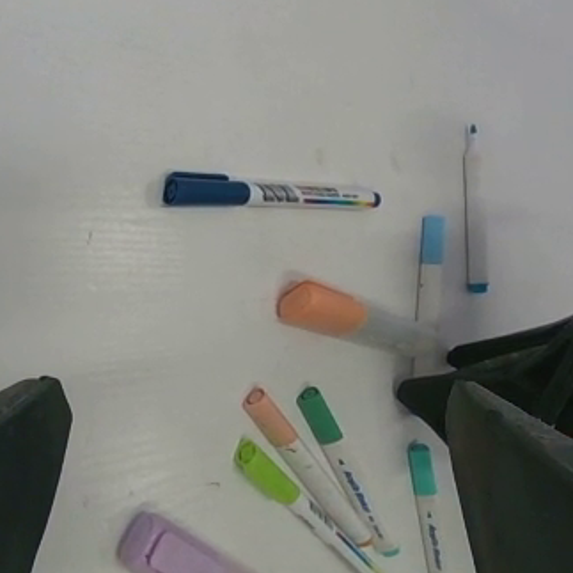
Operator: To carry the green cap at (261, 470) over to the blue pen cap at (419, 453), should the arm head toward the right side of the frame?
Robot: yes
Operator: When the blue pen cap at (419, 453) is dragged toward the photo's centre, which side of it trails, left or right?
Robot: right
